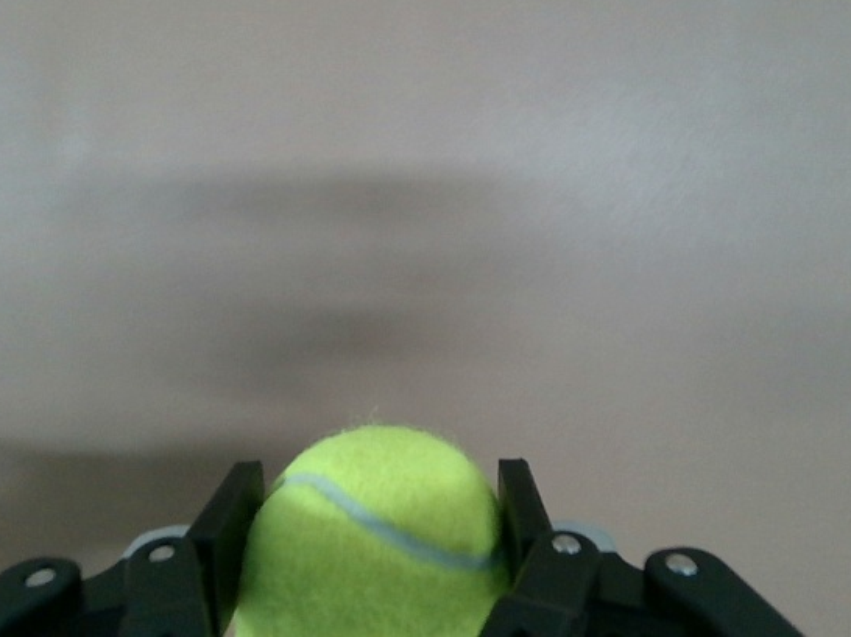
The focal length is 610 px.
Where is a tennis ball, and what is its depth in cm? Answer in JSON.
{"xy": [373, 542], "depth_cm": 11.9}
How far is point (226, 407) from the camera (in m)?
0.427
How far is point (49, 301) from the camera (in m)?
0.431
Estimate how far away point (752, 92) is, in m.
0.361
